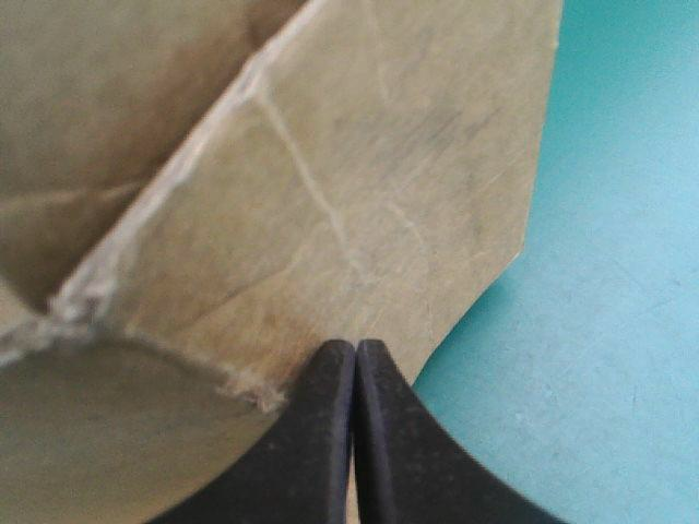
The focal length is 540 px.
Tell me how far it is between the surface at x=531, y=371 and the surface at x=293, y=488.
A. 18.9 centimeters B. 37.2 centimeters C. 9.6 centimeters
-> A
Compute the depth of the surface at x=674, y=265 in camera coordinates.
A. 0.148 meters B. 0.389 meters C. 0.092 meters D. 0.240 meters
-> D
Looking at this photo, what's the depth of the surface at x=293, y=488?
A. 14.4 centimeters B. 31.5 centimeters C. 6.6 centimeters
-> C
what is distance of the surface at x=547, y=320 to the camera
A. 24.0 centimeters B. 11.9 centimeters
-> A
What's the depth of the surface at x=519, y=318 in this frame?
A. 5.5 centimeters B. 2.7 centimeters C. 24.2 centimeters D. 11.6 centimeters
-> C
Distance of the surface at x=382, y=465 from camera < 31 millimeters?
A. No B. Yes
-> A
